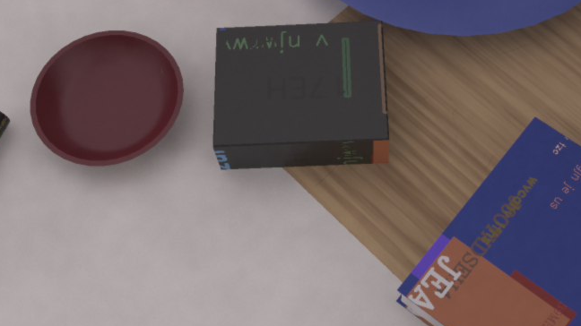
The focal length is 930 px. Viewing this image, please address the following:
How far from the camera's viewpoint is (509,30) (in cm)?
51.6

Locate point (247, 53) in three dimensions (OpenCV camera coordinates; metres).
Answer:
(-0.023, -0.058, 0.488)

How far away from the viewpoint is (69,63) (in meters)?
0.52

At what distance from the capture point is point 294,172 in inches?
19.32

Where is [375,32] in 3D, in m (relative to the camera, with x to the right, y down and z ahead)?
(0.045, -0.069, 0.488)

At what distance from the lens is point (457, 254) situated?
0.45m

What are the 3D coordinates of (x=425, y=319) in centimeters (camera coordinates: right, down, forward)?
(6.6, 7.6, 45.2)

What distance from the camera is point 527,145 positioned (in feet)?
1.52

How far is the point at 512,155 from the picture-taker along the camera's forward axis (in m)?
0.46

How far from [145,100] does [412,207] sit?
0.16 m

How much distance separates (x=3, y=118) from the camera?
0.50 metres

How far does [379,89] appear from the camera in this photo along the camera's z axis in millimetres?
474

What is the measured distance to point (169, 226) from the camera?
48.5 centimetres

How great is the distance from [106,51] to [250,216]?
127mm
